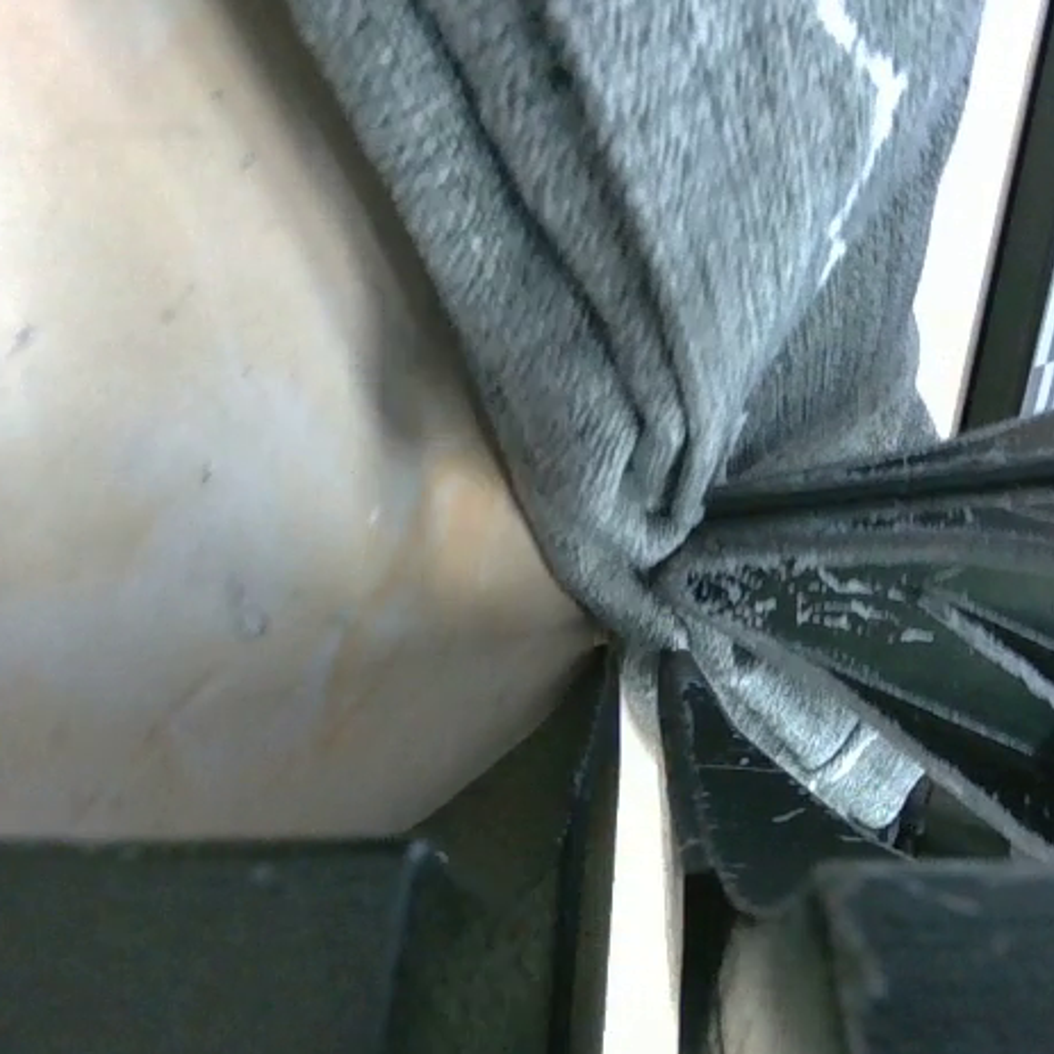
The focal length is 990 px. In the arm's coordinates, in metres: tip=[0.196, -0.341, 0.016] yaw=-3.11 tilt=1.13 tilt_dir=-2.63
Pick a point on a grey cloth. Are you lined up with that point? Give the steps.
Grey cloth: at (659, 160)
Where the gripper would land if lowered straight down: (637, 674)
Error right in the picture ≈ -0.023 m (measured in the arm's xy plane; from this camera angle, the point appears right of the landing spot)
Error up in the picture ≈ 0.075 m
Picture right, in the arm's axes = (cos(yaw), sin(yaw)) = (cos(-3.11), sin(-3.11)) = (-1.000, -0.032)
Picture up, in the arm's axes = (-sin(yaw), cos(yaw)) = (0.032, -1.000)
Move = error right · picture right + error up · picture up = -0.023 · (-1.000, -0.032) + 0.075 · (0.032, -1.000) = (0.025, -0.074) m
Target = tip + move = (0.196, -0.341) + (0.025, -0.074) = (0.221, -0.415) m
Distance to move = √(0.025² + (-0.074)²) = 0.078 m
Lined up (within 0.02 m)? 0.078 ≥ 0.02, so no
